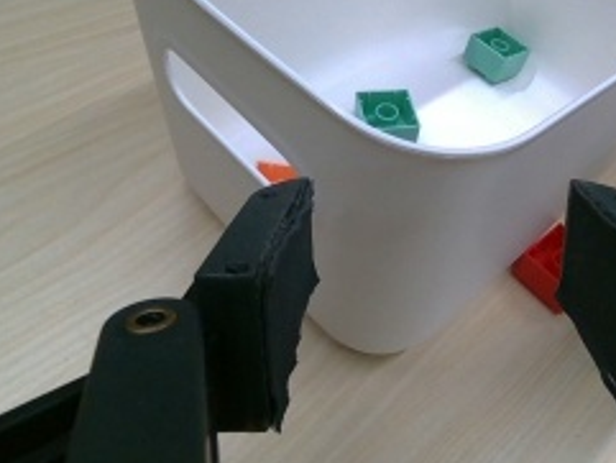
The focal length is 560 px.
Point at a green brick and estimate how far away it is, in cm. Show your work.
Position in the image: (497, 54)
Endpoints: (471, 36), (517, 72)
Apparent size = √((517 − 471)² + (72 − 36)²) = 58 px
True size ≈ 4.0 cm
Distance = focal length × true size / apparent size = 560 × 4.0 / 58 = 38.6 cm
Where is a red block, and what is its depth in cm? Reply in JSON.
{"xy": [538, 267], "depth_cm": 27.2}
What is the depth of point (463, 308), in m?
0.276
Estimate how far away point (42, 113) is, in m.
0.317
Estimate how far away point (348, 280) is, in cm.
19.5
